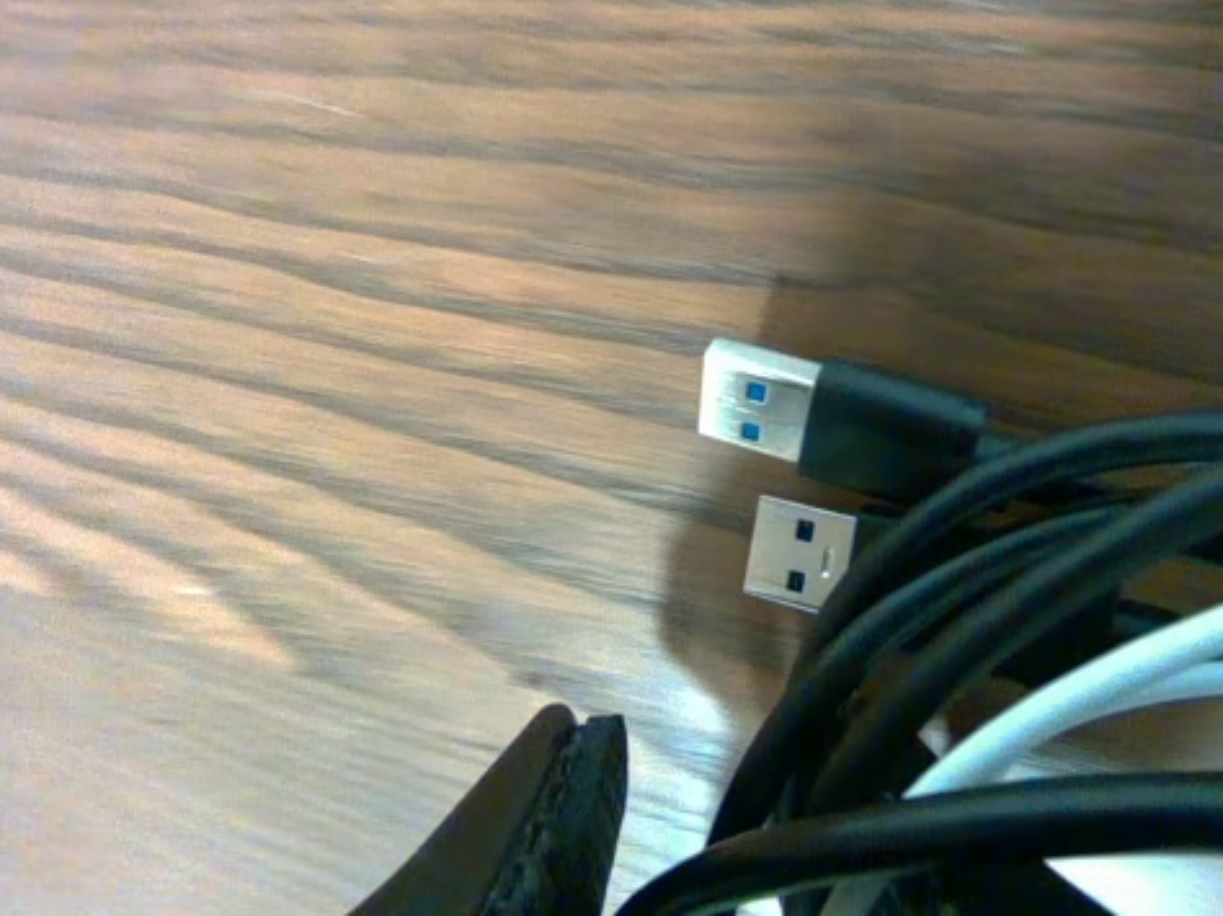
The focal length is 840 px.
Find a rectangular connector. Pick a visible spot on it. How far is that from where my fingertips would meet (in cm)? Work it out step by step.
Where the fingertips would meet: at (692, 750), depth ≈ 9.5 cm
Rectangular connector: at (801, 556), depth ≈ 10.3 cm
Ahead = object depth - fingertip depth = 10.3 - 9.5 = 0.8 cm
Right of the fingertips ≈ 1.3 cm
Down from the fingertips ≈ -2.1 cm
Distance = √(ahead² + right² + down²) = √(0.8² + 1.3² + (-2.1)²) = 2.6 cm
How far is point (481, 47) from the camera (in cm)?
11.2
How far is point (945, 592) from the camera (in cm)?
8.4
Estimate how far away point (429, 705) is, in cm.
12.7
